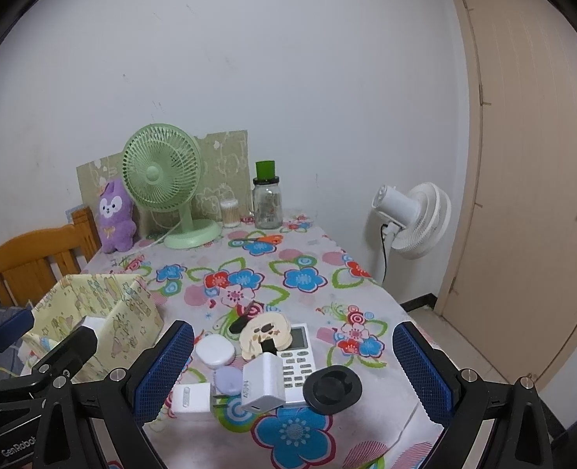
Depth-wise, point column 229, row 177 exceeds point column 191, row 415 by 21.6 in.
By my estimate, point column 219, row 381 is 9.2 in from the camera.
The 3D distance between point column 191, row 415 and point column 323, row 71 comes to 35.3 in.
Point column 181, row 93 has a depth from the camera of 22.9 in.
Between point column 323, row 71 and point column 402, row 294, the object deeper in the scene is point column 402, row 294.
Point column 417, row 419 is at a depth of 6.8 in.
